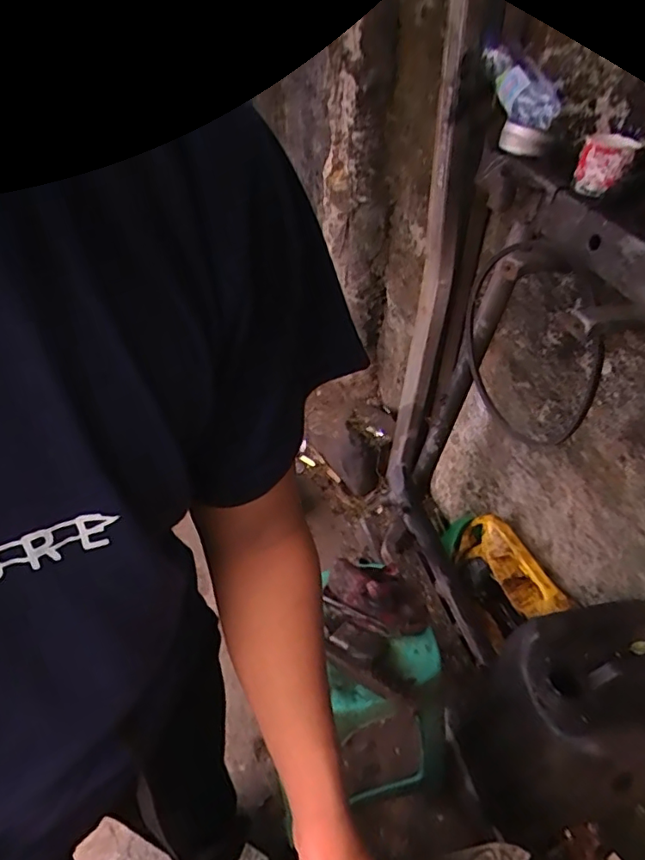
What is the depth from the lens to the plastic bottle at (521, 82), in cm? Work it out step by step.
Opposite edges: (483, 52), (552, 123)
True size parallel to the image plane ≈ 15.7 cm
Size in the image = √((552 − 483)² + (123 − 52)²) = 99 px
Focal length ≈ 550 px
Distance = focal length × true size ÷ size in the image = 550 × 15.7 ÷ 99 = 87.2 cm
